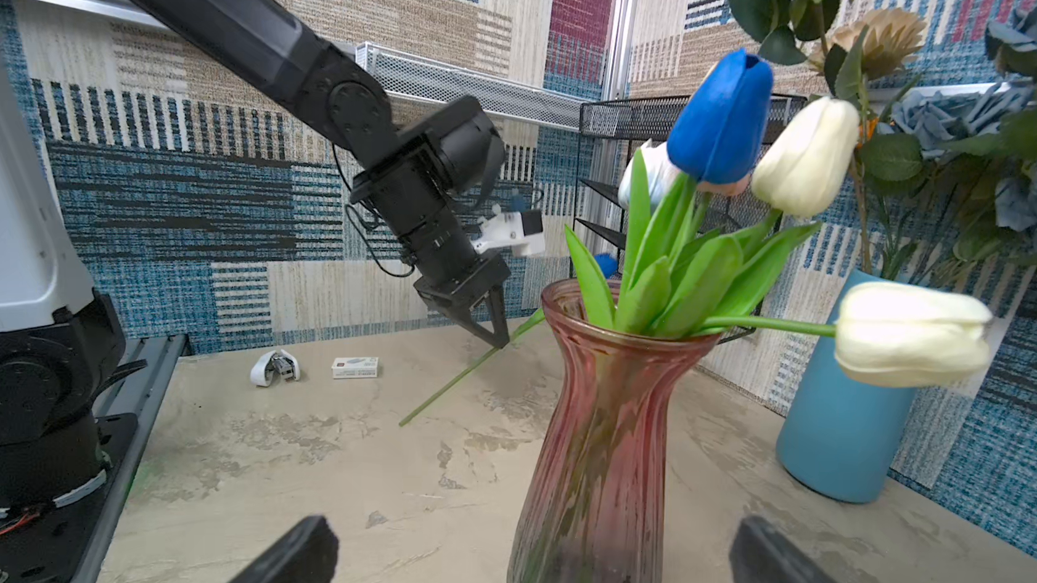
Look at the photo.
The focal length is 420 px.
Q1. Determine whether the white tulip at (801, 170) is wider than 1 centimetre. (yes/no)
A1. Yes

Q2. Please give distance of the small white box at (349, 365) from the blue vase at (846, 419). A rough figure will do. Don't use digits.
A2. Fifty-eight centimetres

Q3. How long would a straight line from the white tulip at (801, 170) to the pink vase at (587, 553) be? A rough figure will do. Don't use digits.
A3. Twenty-one centimetres

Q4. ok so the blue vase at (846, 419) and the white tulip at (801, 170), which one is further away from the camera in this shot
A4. The blue vase

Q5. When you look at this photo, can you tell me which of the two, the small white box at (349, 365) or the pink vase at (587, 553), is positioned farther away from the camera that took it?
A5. The small white box

